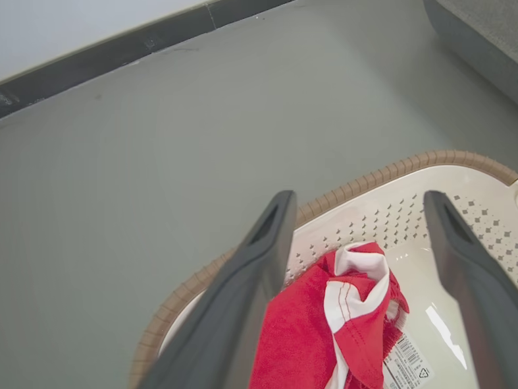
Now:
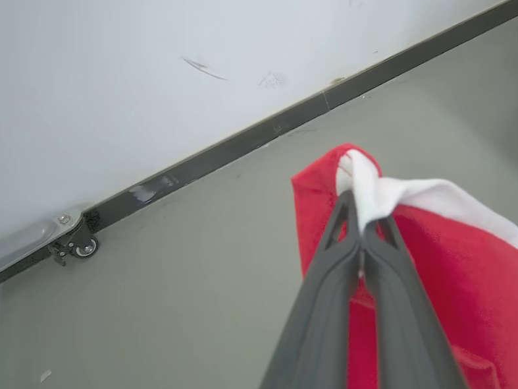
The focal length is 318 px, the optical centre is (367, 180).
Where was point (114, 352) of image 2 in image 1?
out of view
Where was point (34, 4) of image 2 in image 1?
out of view
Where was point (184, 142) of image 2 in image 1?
[21, 49]
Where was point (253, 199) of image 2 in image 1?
[117, 124]
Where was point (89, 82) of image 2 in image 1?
out of view
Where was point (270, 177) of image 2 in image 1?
[138, 100]
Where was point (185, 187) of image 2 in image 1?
[28, 108]
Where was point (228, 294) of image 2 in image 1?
[83, 229]
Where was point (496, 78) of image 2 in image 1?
[398, 15]
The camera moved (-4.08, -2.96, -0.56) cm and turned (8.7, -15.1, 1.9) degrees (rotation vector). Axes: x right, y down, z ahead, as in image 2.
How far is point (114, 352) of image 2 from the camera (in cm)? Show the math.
Match in image 1: out of view, so can't triangulate
Estimated depth ≈ 41.6 cm
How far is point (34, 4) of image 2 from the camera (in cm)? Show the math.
Match in image 1: out of view, so can't triangulate
Estimated depth ≈ 33.8 cm
